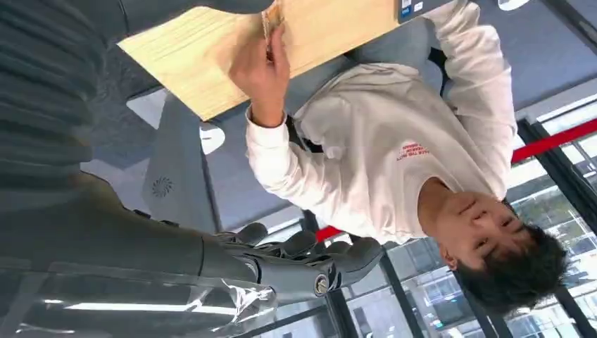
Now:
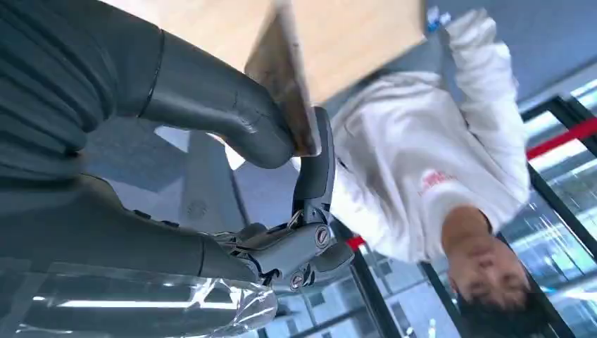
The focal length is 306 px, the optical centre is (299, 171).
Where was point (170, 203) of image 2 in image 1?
[134, 180]
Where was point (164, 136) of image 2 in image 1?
[136, 110]
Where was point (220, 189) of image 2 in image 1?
[188, 169]
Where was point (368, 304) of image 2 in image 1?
[330, 307]
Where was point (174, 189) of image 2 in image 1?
[141, 167]
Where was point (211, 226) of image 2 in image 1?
[175, 205]
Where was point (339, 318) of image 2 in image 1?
[300, 317]
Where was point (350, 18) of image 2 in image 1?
out of view
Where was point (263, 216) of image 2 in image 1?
[234, 209]
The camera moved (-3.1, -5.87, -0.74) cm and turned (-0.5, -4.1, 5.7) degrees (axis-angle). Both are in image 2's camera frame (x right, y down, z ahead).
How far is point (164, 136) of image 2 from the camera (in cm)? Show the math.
Match in image 1: (136, 110)
Lens distortion: small
Corrected for the turn = (136, 110) rotated by (0.5, 4.1, -5.7) degrees = (158, 124)
Disparity in y = 124 - 136 = -12 px
Pixels from centre = 124 - 171 = -47 px
Depth = (focal length * move down - pixels from centre * move ahead) / disparity = (306 * (-5.87) - (-47) * (-0.74)) / (-12) = (-1796.22 - 34.78) / (-12) = -1831 / (-12) = 152.6 cm
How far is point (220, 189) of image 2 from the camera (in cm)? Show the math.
Match in image 1: (188, 169)
Lens distortion: small
Corrected for the turn = (188, 169) rotated by (0.5, 4.1, -5.7) degrees = (212, 176)
Disparity in y = 176 - 189 = -13 px
Pixels from centre = 176 - 171 = 5 px
Depth = (focal length * move down - pixels from centre * move ahead) / disparity = (306 * (-5.87) - 5 * (-0.74)) / (-13) = (-1796.22 - (-3.7)) / (-13) = -1792.52 / (-13) = 137.9 cm
